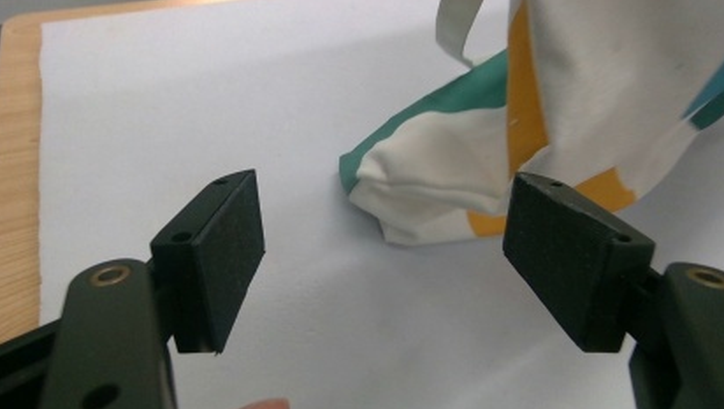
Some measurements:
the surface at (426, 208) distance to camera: 8.1 inches
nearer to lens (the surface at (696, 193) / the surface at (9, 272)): the surface at (9, 272)
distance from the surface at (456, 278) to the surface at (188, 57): 11.4 inches
